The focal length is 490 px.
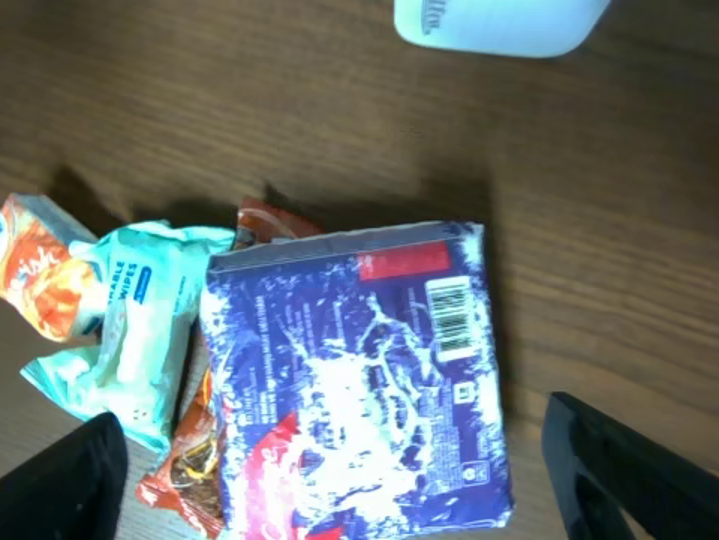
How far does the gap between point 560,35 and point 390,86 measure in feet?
0.267

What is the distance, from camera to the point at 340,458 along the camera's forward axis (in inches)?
7.68

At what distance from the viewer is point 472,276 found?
0.647ft

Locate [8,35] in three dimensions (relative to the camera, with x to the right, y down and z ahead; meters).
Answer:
(-0.210, -0.140, 0.271)

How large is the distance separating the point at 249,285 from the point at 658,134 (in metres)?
0.209

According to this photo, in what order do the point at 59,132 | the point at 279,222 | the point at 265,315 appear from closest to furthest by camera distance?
the point at 265,315 → the point at 279,222 → the point at 59,132

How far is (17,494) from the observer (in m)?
0.061

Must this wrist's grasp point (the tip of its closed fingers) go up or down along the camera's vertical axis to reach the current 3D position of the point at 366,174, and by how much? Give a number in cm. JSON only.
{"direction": "up", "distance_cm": 8.4}

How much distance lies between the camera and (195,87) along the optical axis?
0.863 ft

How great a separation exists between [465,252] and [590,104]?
116 millimetres

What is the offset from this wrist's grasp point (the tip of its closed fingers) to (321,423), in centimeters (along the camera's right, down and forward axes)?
(-0.8, 2.7, 10.0)

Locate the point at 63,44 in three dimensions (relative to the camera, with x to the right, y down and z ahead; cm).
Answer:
(-17.3, -13.2, 26.8)

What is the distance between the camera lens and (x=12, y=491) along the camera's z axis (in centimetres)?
6.2

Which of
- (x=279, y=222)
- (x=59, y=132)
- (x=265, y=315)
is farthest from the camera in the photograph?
(x=59, y=132)

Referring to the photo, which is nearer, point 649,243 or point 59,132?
point 649,243

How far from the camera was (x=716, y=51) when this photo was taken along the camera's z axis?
24.4 centimetres

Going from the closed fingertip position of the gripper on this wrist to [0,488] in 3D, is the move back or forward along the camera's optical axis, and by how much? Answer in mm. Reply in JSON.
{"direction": "back", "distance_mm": 32}

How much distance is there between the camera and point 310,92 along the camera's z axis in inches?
10.16

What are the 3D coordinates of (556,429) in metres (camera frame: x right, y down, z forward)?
(0.036, 0.029, 0.093)

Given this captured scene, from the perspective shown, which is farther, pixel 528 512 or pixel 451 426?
pixel 528 512

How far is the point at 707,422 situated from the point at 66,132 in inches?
14.62

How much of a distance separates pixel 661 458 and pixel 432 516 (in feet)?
0.482

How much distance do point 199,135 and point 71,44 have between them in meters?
0.098

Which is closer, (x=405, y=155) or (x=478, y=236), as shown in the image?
(x=478, y=236)

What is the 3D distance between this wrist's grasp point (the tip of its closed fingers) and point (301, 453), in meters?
0.108

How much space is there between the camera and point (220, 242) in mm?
246

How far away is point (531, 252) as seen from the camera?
25.1 cm
